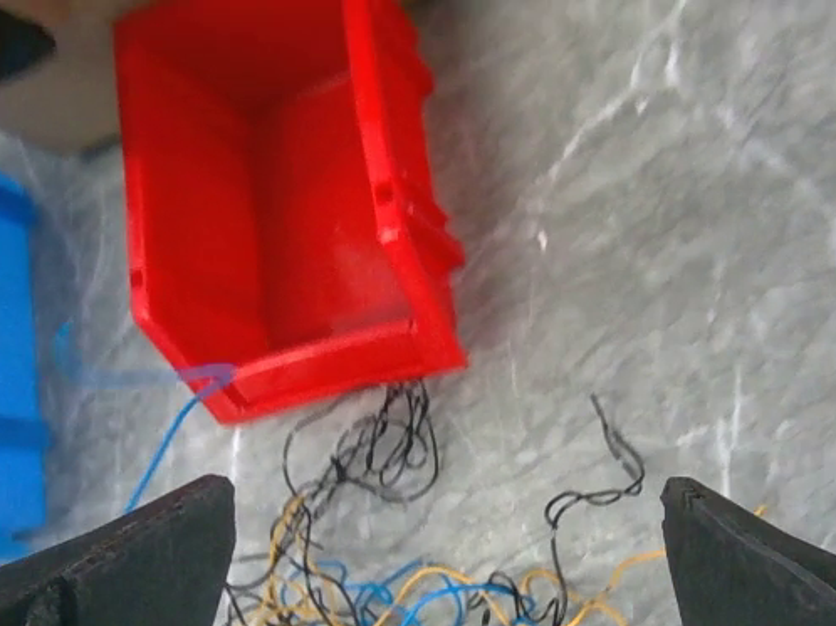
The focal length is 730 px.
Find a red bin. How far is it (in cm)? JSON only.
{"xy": [269, 202], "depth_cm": 37.0}
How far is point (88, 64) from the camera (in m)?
0.34
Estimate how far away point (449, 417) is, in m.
0.33
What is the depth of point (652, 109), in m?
0.31
